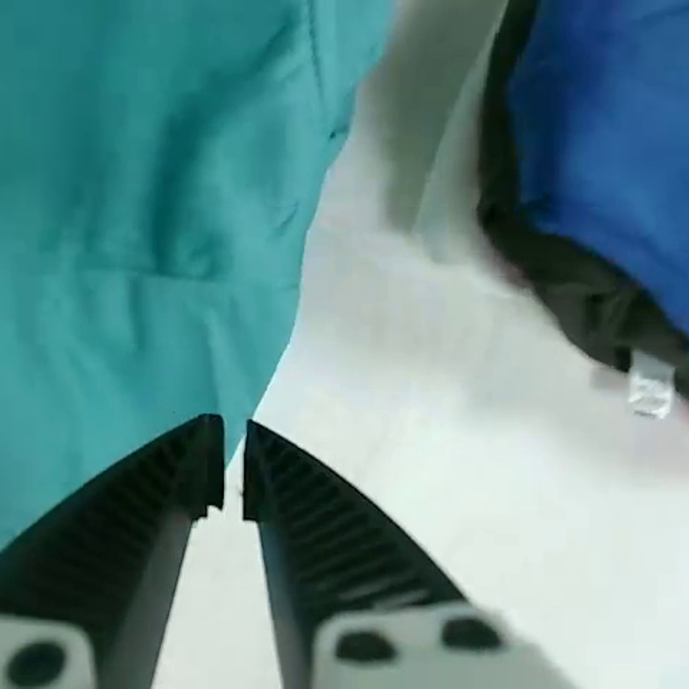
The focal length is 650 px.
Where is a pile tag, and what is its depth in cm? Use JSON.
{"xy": [649, 389], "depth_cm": 21.1}
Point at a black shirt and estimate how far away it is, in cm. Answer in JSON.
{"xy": [582, 294], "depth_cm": 16.7}
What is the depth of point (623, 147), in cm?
14.1
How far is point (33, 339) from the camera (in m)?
0.214
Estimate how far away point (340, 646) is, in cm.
7.3
